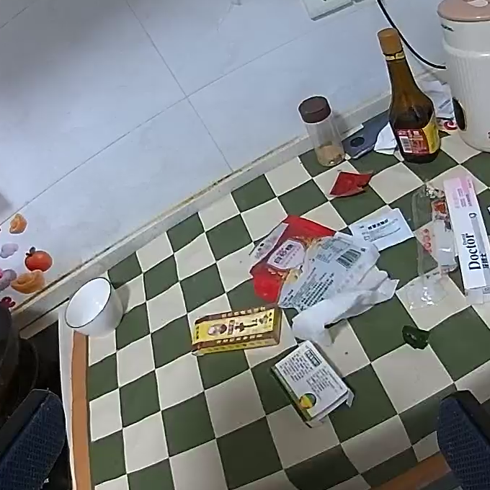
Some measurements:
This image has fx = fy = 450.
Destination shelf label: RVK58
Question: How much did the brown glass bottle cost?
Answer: The photo doesn't show what the bottle cost, so I can't tell.

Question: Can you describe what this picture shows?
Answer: A green-and-cream checked surface against a pale tiled wall holds a white bowl, small boxes, crumpled packaging, a jar and a brown bottle, with dark gripper parts at the lower corners.

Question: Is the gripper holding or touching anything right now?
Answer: No, the gripper appears open and isn't holding anything.

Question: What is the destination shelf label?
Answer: RVK58

Question: the green-white medicine box at (311, 380) how wide
Answer: around 63 millimeters

